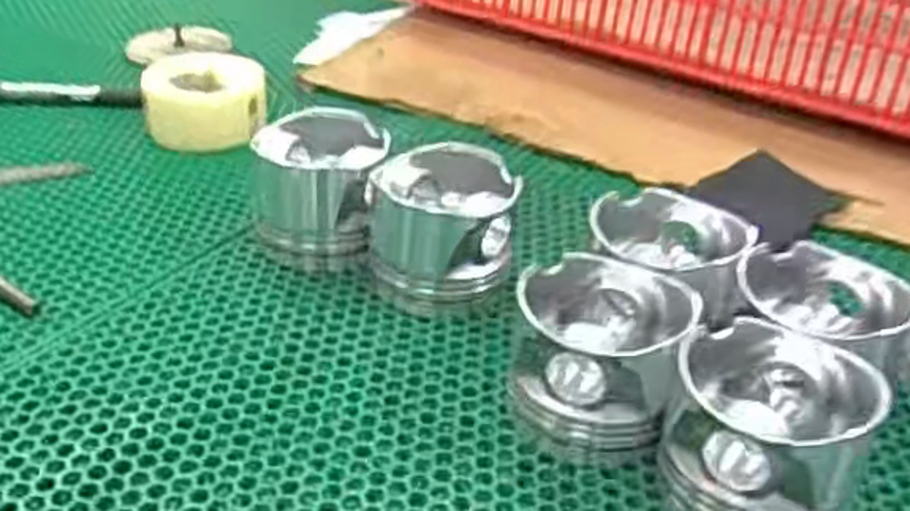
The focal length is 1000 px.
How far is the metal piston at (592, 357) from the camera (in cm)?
51.4
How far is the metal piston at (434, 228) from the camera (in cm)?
62.6
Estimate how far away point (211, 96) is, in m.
0.79
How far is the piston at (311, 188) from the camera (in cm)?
65.2
